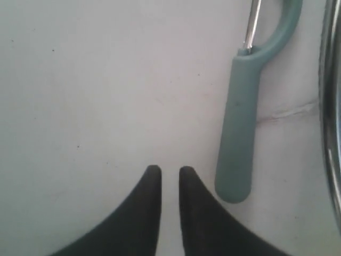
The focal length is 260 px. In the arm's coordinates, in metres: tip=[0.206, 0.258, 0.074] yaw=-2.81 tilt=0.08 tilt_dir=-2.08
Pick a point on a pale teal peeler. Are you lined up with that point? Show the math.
Pale teal peeler: at (239, 122)
Going straight down, the gripper lands at: (165, 136)
Offset right in the image ≈ 0.045 m
Offset up in the image ≈ 0.016 m
Image right, in the arm's axes = (cos(yaw), sin(yaw)) = (cos(-2.81), sin(-2.81)) = (-0.946, -0.326)
Image up, in the arm's axes = (-sin(yaw), cos(yaw)) = (0.326, -0.946)
Move = offset right × image right + offset up × image up = 0.045 × (-0.946, -0.326) + 0.016 × (0.326, -0.946) = (-0.037, -0.030) m
New position = tip + move = (0.206, 0.258) + (-0.037, -0.030) = (0.169, 0.228) m
Length of the move = √((-0.037)² + (-0.030)²) = 0.048 m
Lined up (within 0.02 m)? 0.048 ≥ 0.02, so no
